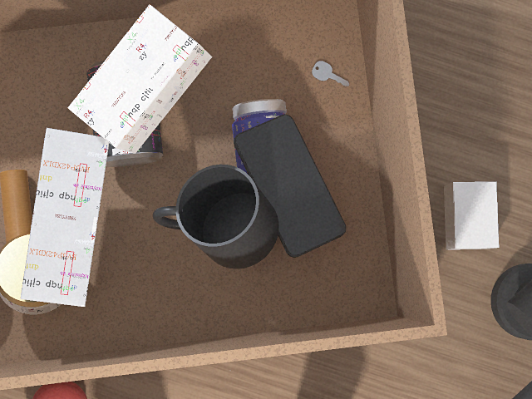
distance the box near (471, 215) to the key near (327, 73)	9.2 inches
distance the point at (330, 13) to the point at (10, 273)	18.4 inches
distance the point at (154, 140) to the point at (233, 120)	4.3 inches
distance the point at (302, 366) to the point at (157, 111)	13.8 inches
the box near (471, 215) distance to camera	42.5 inches
